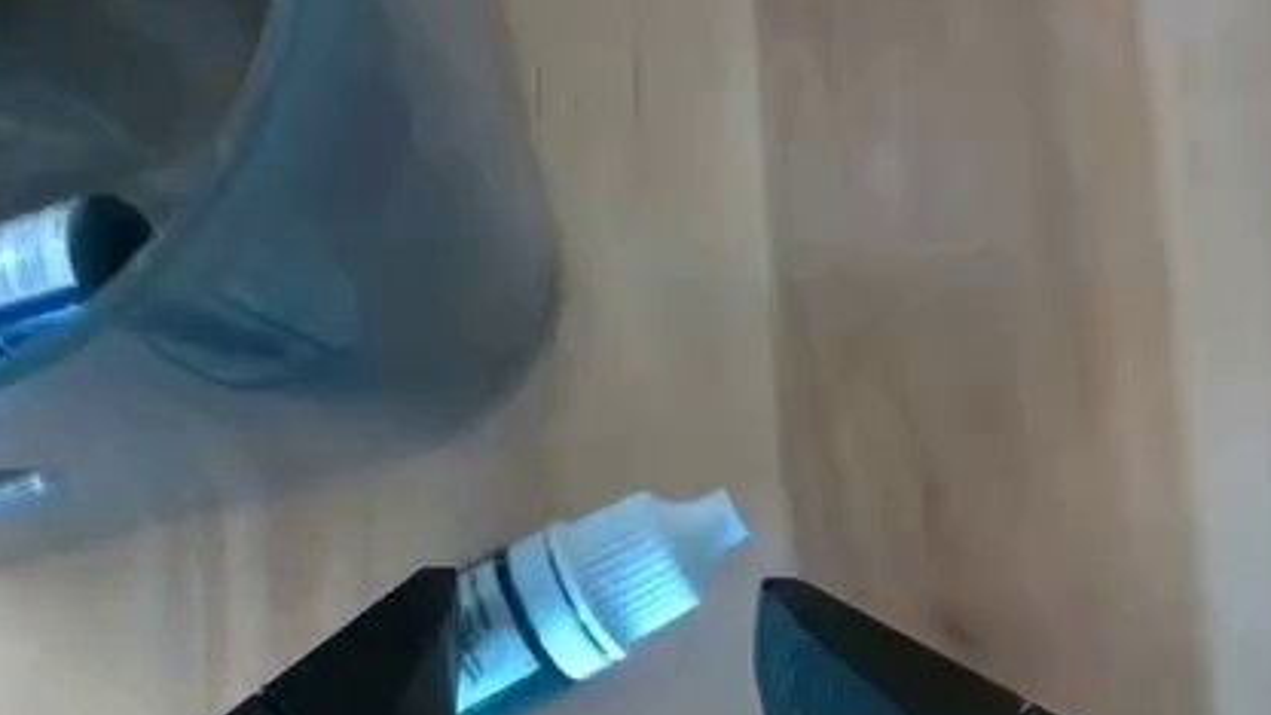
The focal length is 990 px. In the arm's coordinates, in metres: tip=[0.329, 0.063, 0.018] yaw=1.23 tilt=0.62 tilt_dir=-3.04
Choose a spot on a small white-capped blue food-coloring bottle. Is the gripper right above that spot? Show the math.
Small white-capped blue food-coloring bottle: pixel (585, 597)
Going straight down, the gripper lands at: (626, 626)
Error right in the image ≈ -0.002 m
Error up in the image ≈ 0.002 m
Image right, in the arm's axes = (cos(yaw), sin(yaw)) = (cos(1.23), sin(1.23)) = (0.334, 0.942)
Image up, in the arm's axes = (-sin(yaw), cos(yaw)) = (-0.942, 0.334)
Move = error right × image right + error up × image up = -0.002 × (0.334, 0.942) + 0.002 × (-0.942, 0.334) = (-0.003, -0.001) m
Target = tip + move = (0.329, 0.063) + (-0.003, -0.001) = (0.326, 0.062) m
Distance to move = √((-0.003)² + (-0.001)²) = 0.003 m
Lined up (within 0.02 m)? 0.003 < 0.02, so yes
